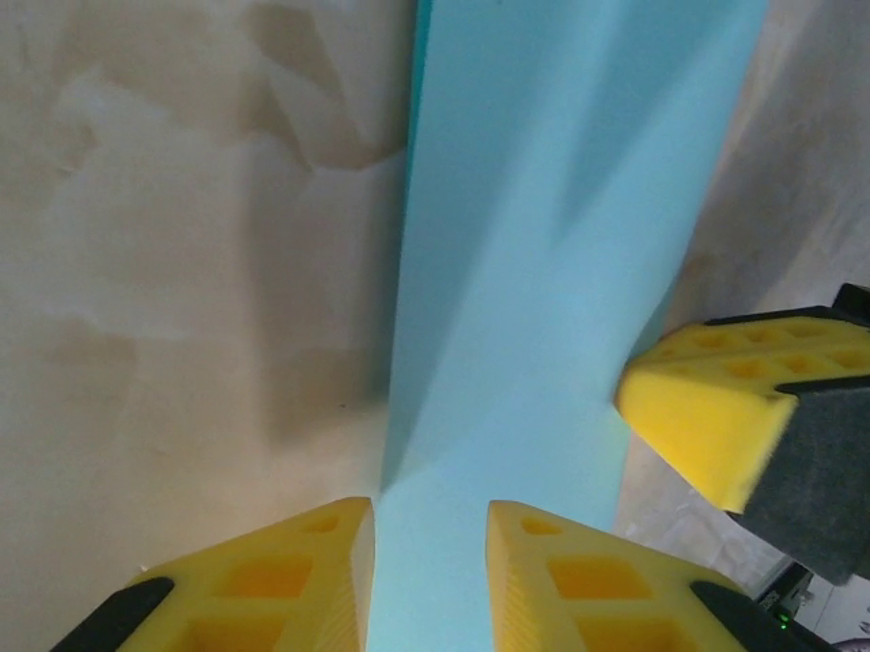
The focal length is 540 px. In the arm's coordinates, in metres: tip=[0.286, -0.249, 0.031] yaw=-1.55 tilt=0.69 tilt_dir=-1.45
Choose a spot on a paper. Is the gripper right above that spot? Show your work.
Paper: pixel (544, 245)
Spot straight below the gripper: (379, 480)
Offset right in the image: about 0.041 m
Offset up in the image: about 0.041 m
Image right, in the arm's axes = (cos(yaw), sin(yaw)) = (cos(-1.55), sin(-1.55)) = (0.021, -1.000)
Image up, in the arm's axes = (-sin(yaw), cos(yaw)) = (1.000, 0.021)
Move = offset right * image right + offset up * image up = 0.041 * (0.021, -1.000) + 0.041 * (1.000, 0.021) = (0.042, -0.040) m
Target = tip + move = (0.286, -0.249) + (0.042, -0.040) = (0.328, -0.289) m
Distance to move = sqrt(0.042^2 + (-0.040)^2) = 0.058 m
Lined up (within 0.02 m)? 0.058 >= 0.02, so no
